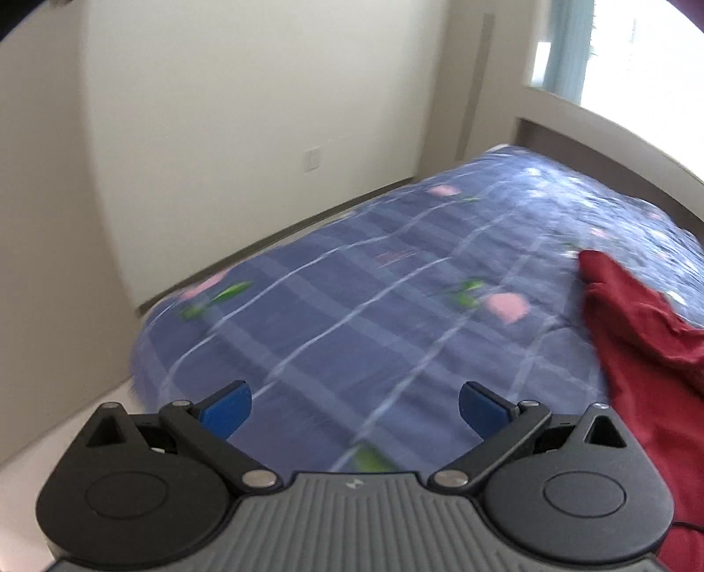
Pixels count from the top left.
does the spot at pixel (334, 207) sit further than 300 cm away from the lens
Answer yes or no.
no

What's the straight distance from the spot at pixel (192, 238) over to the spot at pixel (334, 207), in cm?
74.1

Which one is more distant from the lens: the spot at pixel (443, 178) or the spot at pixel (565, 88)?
spot at pixel (565, 88)

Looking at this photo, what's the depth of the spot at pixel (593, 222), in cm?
57.7

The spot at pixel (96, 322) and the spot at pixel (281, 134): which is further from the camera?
spot at pixel (281, 134)

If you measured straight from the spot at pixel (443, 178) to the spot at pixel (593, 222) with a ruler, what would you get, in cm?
38.4

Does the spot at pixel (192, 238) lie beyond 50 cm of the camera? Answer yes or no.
yes

